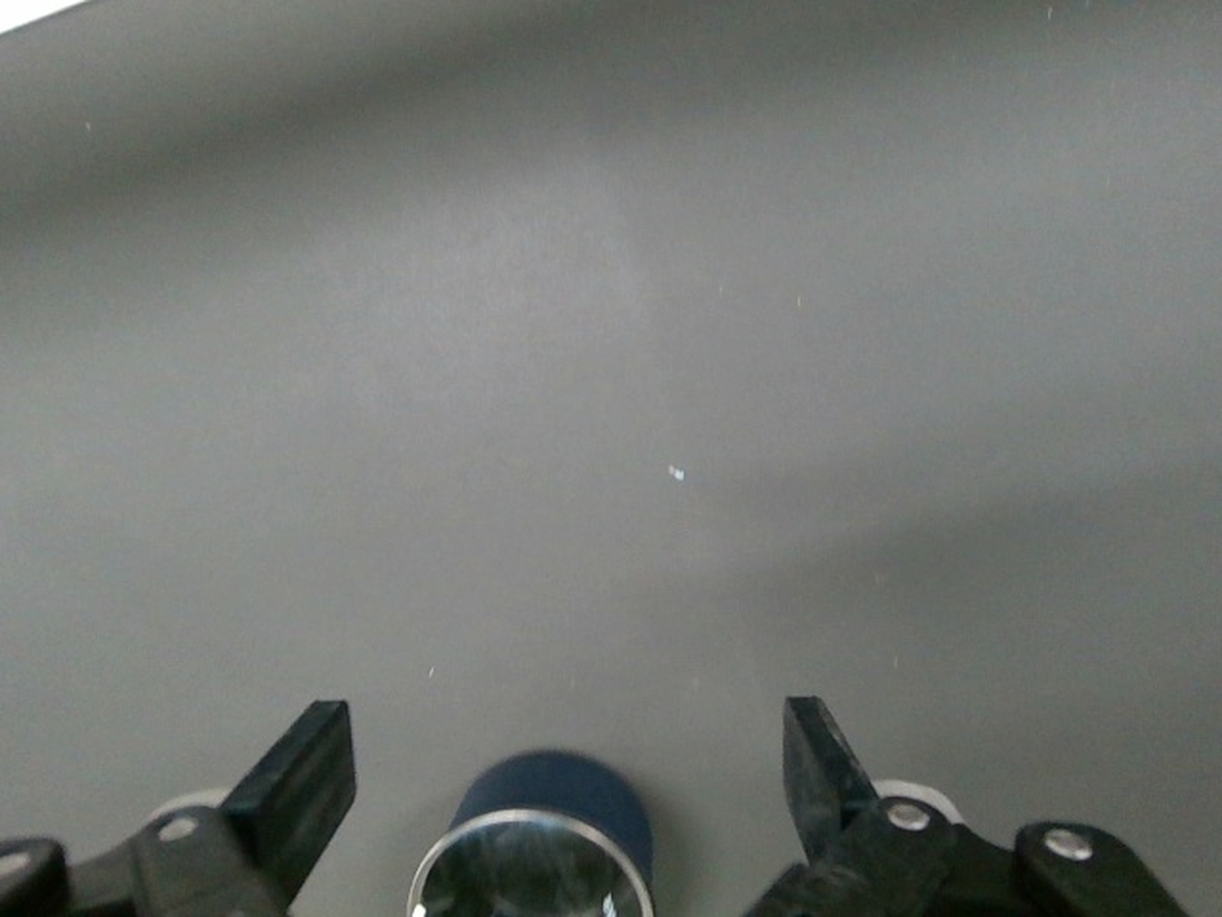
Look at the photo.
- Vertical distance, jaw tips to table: 37cm
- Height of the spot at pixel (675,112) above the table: 0cm
